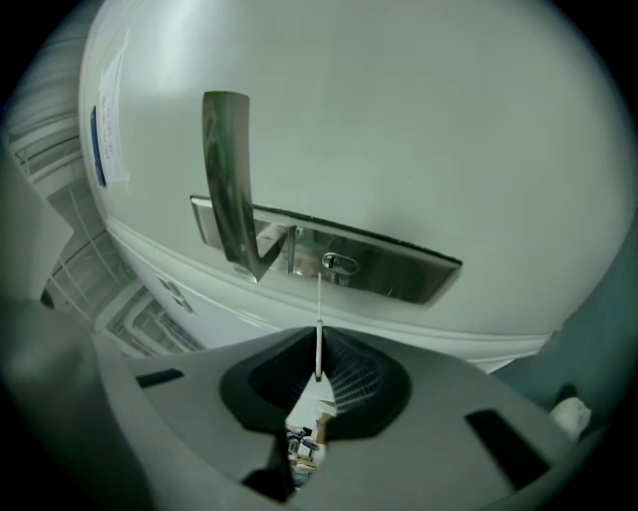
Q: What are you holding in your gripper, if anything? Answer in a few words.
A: A thin, key-like metal piece
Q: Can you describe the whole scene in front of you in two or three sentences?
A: I am facing a pale door, seen through a wide, curved lens, with a shiny metal lever handle and a lock plate on it. My gripper is pointing a thin metal piece towards the keyhole. A sheet of white paper is on the door at the left, and a pale, structured background shows beyond it.
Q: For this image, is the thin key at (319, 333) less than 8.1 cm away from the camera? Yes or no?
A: no
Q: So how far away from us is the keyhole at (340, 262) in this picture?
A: 14.3 cm
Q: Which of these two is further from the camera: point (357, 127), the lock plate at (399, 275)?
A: the lock plate at (399, 275)
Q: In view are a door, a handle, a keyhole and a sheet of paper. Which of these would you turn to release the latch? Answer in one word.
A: Handle
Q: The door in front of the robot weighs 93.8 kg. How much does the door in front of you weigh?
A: The door weighs 93.8 kg.
